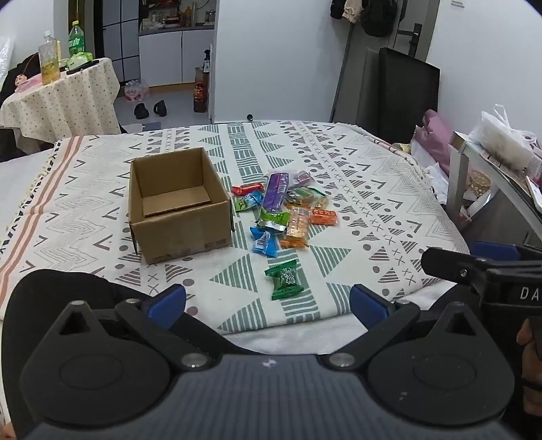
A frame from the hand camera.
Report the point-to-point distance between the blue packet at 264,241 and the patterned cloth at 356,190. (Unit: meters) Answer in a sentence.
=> The Euclidean distance from the blue packet at 264,241 to the patterned cloth at 356,190 measures 0.315 m.
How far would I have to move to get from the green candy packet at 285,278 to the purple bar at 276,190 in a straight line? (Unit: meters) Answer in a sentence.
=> A string stretched from the green candy packet at 285,278 to the purple bar at 276,190 would measure 0.202 m.
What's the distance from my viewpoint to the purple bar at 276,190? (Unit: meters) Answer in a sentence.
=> Measured from the camera, the purple bar at 276,190 is 0.511 m away.
